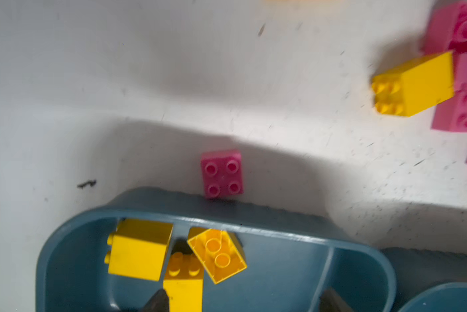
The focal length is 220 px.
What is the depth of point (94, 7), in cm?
15.2
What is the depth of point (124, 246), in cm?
16.7
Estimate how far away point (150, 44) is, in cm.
16.2
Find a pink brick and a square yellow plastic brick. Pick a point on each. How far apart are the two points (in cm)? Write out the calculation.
Pink brick: pixel (221, 169), depth ≈ 17.4 cm
Square yellow plastic brick: pixel (217, 248), depth ≈ 18.8 cm
Gap across the image ≈ 6.2 cm
Depth gap = 18.8 - 17.4 = 1.4 cm
Distance = √(gap across the image² + depth gap²) = √(6.2² + 1.4²) = 6.4 cm
